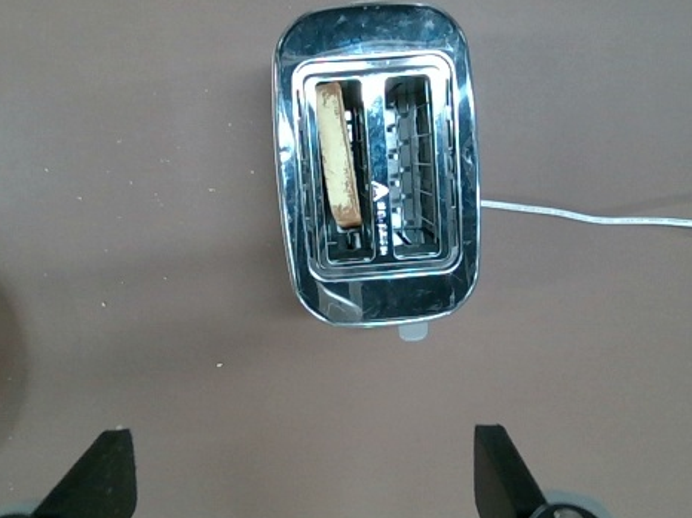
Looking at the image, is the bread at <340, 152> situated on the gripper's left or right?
Right

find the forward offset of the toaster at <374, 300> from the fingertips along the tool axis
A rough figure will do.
0.28 m

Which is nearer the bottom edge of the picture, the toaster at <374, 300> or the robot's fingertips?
The robot's fingertips

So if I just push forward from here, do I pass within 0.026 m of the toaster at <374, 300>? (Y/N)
N

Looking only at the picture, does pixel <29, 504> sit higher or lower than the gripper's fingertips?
Lower

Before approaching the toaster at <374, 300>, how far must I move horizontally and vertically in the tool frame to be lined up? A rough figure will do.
Right: 0.04 m / down: 0.03 m

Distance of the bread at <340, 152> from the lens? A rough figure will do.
0.42 m

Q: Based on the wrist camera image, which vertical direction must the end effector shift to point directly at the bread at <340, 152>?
Up

